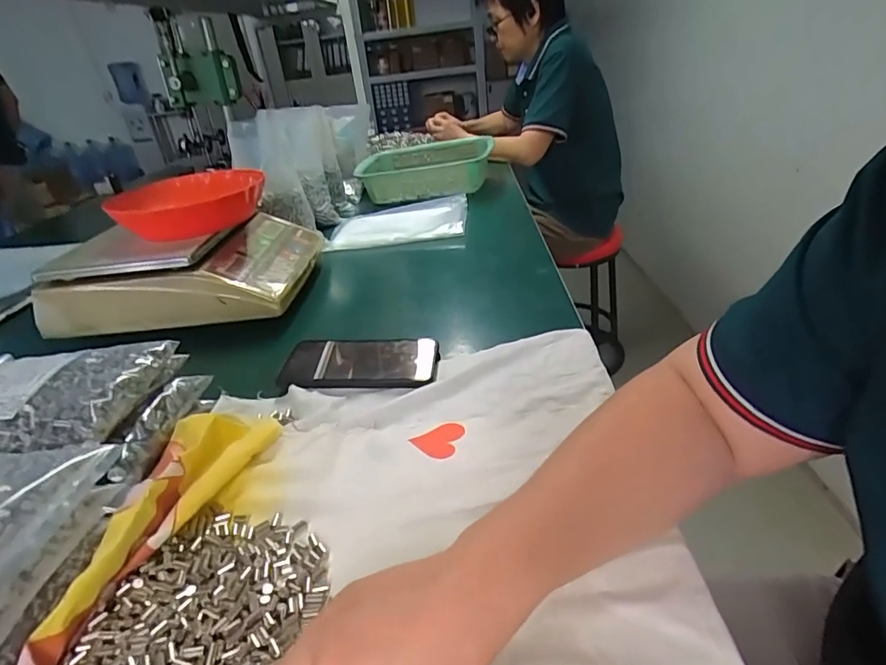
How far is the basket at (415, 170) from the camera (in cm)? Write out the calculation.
Edges: (354, 174), (490, 155)
Actual span: about 30.9 cm
Span in pixels = sqrt((490 - 354)^2 + (174 - 155)^2) = 137 px
Focal length: about 500 px
Depth = focal length * actual span / span in pixels = 500 * 30.9 / 137 = 112.8 cm
